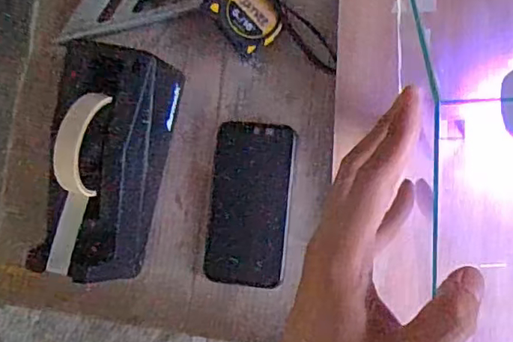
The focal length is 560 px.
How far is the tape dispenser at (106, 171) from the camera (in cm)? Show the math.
Edges: (129, 47), (84, 283)
True size across the view ~ 20.9 cm
Size in the image = sqrt((129 - 84)**2 + (283 - 47)**2) = 240 px
Distance from the camera = focal length * true size / size in the image = 560 * 20.9 / 240 = 48.8 cm
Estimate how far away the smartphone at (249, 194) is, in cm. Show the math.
Edges: (257, 122), (240, 285)
True size across the view ~ 15.6 cm
Size in the image = sqrt((257 - 240)**2 + (285 - 122)**2) = 164 px
Distance from the camera = focal length * true size / size in the image = 560 * 15.6 / 164 = 53.3 cm
